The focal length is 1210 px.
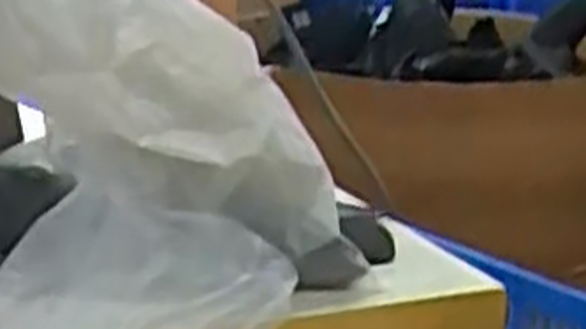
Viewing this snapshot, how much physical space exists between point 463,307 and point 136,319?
0.240 m

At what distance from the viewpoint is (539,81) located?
2353mm

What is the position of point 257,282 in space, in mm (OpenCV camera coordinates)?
(-21, 72, 735)

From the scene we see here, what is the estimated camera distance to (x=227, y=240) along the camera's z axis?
74.5cm

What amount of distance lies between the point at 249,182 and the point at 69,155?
0.121 metres

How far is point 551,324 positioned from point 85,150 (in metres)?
0.872

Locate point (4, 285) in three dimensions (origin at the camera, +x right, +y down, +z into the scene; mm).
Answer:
(-174, 73, 720)

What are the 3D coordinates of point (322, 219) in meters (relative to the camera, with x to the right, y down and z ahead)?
(0.020, 0.037, 0.832)

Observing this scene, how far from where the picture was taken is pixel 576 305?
1.464m

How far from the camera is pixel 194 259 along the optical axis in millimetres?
731

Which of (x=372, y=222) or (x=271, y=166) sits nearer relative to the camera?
(x=271, y=166)

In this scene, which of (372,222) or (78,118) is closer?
(78,118)

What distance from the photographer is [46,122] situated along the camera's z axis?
2.547 ft

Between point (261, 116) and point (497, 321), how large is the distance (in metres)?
0.217

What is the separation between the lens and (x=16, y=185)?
31.45 inches

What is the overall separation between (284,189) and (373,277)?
0.092m

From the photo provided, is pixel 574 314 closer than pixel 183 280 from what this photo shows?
No

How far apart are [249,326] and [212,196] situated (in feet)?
0.271

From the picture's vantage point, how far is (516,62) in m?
2.572

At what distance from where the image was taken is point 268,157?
77.2 cm

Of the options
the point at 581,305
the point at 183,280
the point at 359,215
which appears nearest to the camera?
the point at 183,280

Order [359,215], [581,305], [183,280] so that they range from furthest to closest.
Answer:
1. [581,305]
2. [359,215]
3. [183,280]

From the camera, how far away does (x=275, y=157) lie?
774mm
